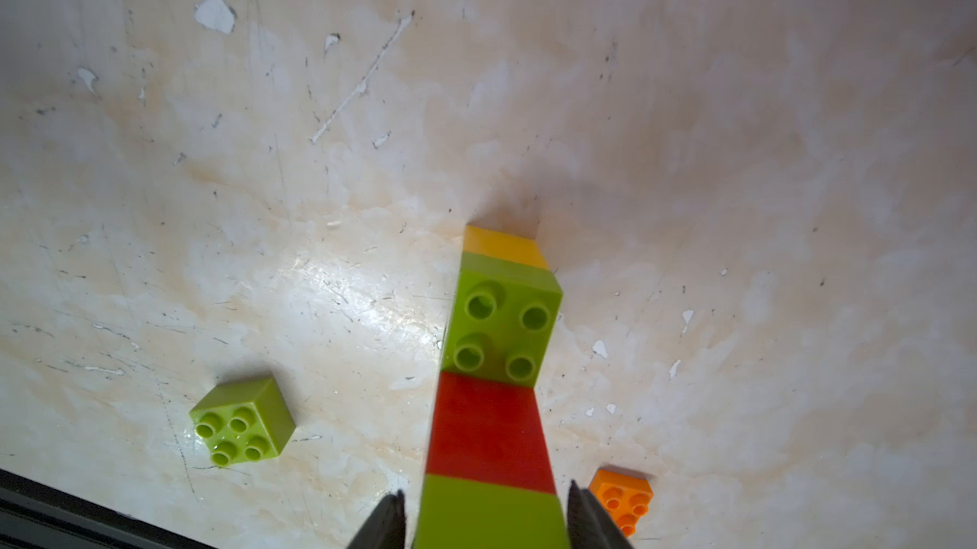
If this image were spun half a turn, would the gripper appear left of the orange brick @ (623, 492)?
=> no
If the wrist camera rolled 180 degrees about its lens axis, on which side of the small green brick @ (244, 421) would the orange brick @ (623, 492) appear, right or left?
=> left
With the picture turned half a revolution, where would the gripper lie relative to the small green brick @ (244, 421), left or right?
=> left
